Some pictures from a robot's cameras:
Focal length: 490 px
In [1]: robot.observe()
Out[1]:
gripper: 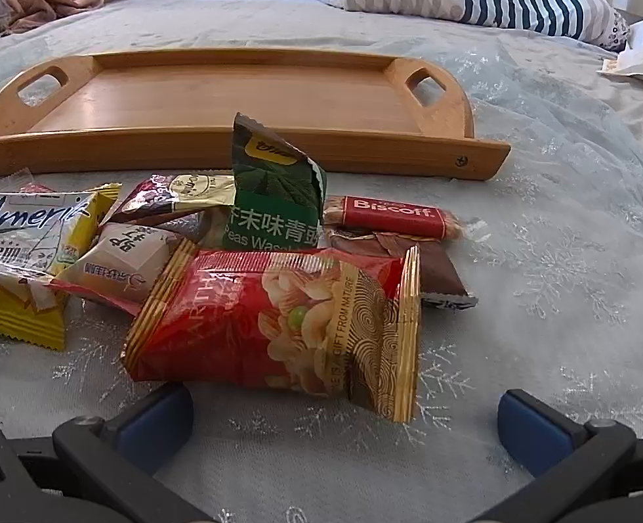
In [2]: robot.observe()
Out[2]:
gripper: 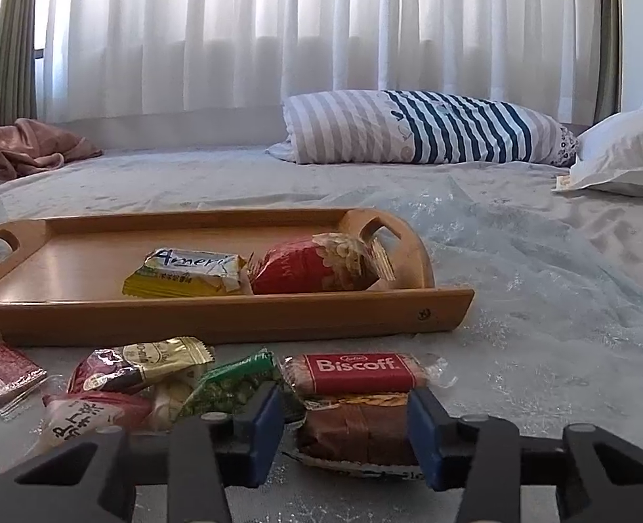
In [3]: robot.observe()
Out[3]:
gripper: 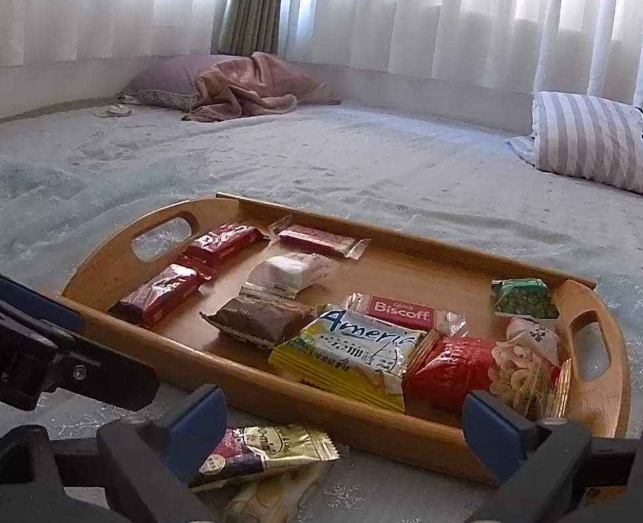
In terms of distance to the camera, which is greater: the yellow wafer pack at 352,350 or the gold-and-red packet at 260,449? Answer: the yellow wafer pack
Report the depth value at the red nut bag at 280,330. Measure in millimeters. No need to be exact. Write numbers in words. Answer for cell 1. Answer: one hundred thirty-two millimetres
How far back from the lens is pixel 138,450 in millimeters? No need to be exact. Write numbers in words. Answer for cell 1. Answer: ninety-six millimetres
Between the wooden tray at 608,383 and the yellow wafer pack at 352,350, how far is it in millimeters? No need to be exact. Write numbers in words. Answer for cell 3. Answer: one hundred fifty-three millimetres
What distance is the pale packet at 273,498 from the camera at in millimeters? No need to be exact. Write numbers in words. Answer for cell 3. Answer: one hundred seventy-nine millimetres
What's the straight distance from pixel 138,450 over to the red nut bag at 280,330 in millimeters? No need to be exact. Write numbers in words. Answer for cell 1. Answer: fifty-one millimetres
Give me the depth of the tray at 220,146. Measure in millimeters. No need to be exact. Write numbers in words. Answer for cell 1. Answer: two hundred seventy-three millimetres
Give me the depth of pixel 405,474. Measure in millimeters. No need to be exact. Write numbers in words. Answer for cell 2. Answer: one hundred fifty-two millimetres
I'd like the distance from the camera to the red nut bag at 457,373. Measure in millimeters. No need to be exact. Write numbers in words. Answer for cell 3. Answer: two hundred thirty-six millimetres
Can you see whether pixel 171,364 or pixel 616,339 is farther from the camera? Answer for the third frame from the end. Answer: pixel 616,339
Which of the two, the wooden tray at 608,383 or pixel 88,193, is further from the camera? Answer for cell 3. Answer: pixel 88,193
